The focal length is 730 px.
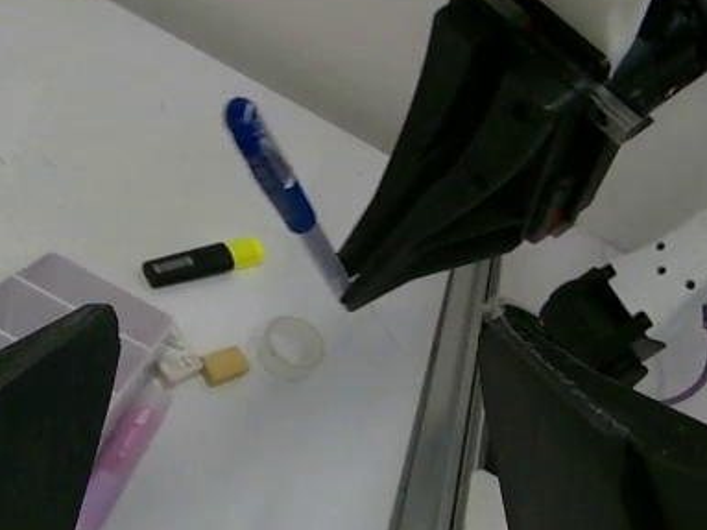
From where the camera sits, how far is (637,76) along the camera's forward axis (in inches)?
9.98

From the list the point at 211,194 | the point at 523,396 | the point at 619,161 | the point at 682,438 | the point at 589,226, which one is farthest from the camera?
the point at 589,226

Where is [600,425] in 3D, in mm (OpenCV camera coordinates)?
(30, 19, 88)

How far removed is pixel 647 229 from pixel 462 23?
716 millimetres

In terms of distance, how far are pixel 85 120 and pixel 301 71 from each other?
29.1 cm

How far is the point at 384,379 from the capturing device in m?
0.614

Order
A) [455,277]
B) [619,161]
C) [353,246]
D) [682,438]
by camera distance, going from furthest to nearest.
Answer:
[619,161]
[455,277]
[353,246]
[682,438]

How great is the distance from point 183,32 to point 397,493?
601mm

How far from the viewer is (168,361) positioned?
20.24 inches

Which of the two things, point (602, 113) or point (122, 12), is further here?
point (122, 12)

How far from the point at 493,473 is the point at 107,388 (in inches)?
19.90

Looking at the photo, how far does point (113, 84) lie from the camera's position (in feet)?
2.307

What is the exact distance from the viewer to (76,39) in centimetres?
72.2

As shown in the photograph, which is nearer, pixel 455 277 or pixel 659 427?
pixel 659 427

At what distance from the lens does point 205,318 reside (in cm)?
57.1

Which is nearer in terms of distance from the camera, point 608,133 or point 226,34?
point 608,133

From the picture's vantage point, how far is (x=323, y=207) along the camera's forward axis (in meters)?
0.724

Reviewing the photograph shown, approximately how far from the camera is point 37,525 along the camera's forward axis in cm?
11.0

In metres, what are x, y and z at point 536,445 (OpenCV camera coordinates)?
(0.027, 0.027, 0.110)

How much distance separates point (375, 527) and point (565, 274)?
41.0 centimetres

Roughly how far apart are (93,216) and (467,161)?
1.374ft

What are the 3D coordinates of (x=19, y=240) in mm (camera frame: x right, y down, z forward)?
(-254, -18, 539)

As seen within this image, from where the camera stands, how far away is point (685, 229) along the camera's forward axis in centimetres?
53.7
